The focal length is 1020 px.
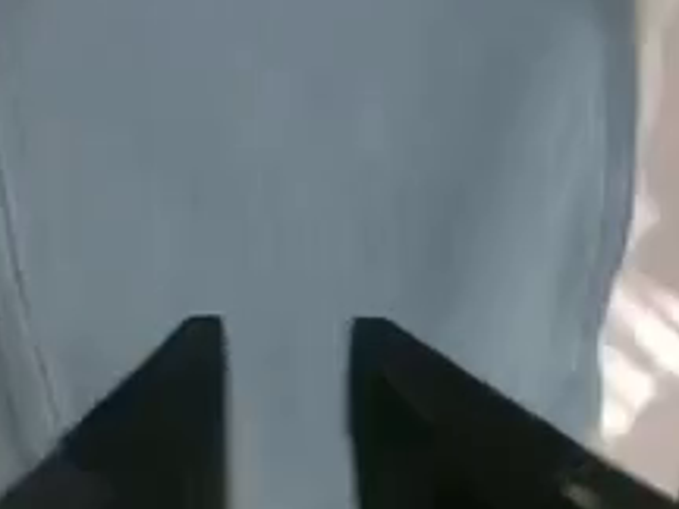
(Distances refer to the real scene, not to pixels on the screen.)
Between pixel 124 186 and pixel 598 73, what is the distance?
0.629 feet

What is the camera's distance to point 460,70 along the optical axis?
35.2 centimetres

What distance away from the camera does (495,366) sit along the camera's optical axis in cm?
36.6

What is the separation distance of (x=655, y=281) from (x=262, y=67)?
0.596ft

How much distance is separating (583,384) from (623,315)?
0.030 m

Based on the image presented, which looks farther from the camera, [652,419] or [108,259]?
[652,419]

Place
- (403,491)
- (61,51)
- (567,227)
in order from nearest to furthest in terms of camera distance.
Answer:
(403,491) < (61,51) < (567,227)

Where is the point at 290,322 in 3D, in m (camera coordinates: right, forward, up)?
(-0.016, 0.316, -0.020)

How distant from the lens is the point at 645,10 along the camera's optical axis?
0.396m

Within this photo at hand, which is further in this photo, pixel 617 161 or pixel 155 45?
pixel 617 161

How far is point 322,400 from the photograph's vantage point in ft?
1.055

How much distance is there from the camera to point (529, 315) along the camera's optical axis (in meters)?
0.376

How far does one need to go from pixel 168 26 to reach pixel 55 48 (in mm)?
36

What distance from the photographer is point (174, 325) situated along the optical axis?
0.951ft

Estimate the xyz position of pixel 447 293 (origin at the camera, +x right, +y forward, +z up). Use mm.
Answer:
(35, 352, -13)

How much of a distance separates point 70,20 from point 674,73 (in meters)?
0.239

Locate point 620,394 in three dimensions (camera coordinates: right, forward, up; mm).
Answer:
(102, 398, -51)

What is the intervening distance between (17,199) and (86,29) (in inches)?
2.03

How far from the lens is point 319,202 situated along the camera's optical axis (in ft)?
1.052

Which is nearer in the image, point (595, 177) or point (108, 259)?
point (108, 259)

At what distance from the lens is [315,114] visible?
320 millimetres

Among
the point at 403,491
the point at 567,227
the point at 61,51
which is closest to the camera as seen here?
the point at 403,491

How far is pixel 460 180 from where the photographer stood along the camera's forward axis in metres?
0.354
